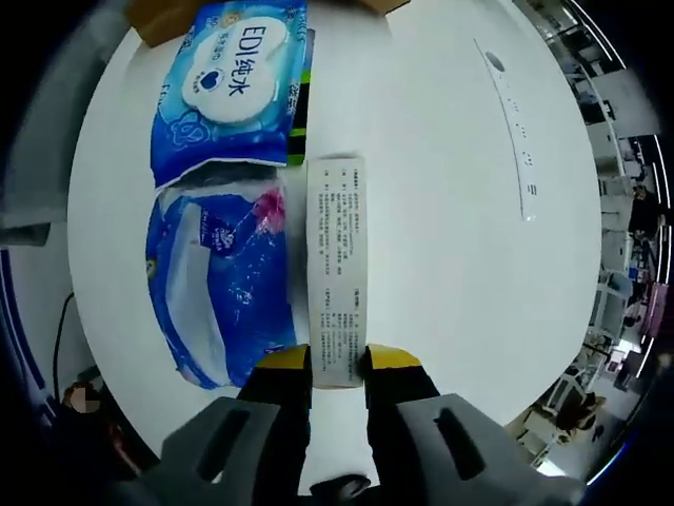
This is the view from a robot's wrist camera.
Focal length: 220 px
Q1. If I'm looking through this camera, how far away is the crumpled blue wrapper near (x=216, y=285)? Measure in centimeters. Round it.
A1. ~9 cm

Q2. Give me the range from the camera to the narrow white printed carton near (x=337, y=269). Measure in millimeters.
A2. ~100 mm

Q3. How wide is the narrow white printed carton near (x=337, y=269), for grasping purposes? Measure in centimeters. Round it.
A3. ~3 cm

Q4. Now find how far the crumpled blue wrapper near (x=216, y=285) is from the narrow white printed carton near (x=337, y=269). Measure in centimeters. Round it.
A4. ~6 cm

